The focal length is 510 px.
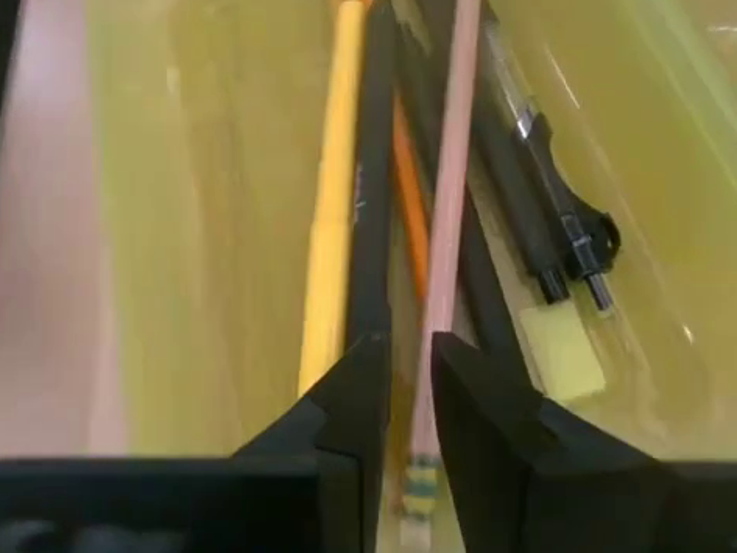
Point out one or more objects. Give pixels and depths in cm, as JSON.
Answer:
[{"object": "supply box", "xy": [203, 231], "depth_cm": 15.2}, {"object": "pink pencil", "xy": [444, 215], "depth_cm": 12.2}]

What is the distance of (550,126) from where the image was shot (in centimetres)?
14.4

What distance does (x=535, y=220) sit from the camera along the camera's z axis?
13.2 centimetres

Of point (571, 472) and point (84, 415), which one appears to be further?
point (84, 415)

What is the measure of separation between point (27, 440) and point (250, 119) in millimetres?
116

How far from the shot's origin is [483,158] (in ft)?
0.454

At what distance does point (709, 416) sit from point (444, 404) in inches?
2.94

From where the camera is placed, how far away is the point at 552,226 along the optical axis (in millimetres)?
132

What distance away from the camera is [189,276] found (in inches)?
5.83

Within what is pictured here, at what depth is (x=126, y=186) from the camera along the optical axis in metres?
0.163

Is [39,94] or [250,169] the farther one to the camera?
[39,94]

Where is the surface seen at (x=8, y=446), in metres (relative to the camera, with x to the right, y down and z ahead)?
(-0.102, 0.048, 0.141)

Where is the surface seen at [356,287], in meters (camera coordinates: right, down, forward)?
(-0.003, 0.002, 0.115)

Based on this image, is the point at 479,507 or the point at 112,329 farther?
the point at 112,329

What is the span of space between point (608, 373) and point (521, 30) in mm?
110

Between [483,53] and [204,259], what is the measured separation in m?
0.102

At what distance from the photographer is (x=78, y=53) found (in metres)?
0.186

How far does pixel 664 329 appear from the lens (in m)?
0.129
